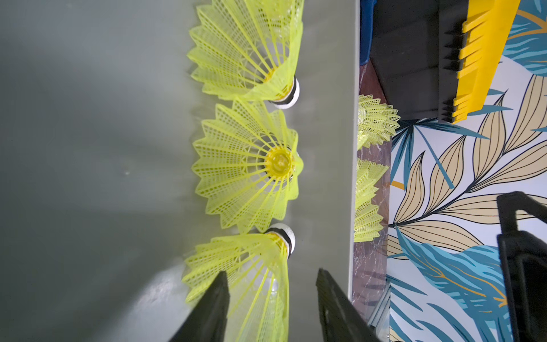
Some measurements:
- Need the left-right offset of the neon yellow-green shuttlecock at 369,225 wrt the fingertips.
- right: 11.1 cm
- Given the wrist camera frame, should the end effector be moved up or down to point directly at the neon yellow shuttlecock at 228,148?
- up
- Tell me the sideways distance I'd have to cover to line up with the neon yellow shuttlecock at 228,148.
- left: 2.6 cm
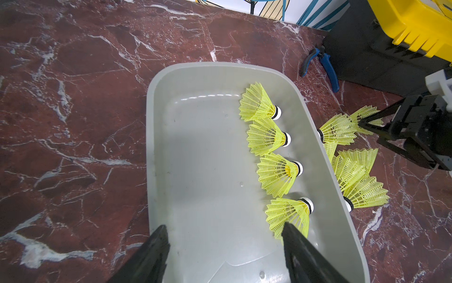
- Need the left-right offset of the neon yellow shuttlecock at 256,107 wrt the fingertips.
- right: 5.5 cm
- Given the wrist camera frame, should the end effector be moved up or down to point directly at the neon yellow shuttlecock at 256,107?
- up
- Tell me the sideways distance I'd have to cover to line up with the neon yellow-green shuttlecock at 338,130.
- right: 22.3 cm
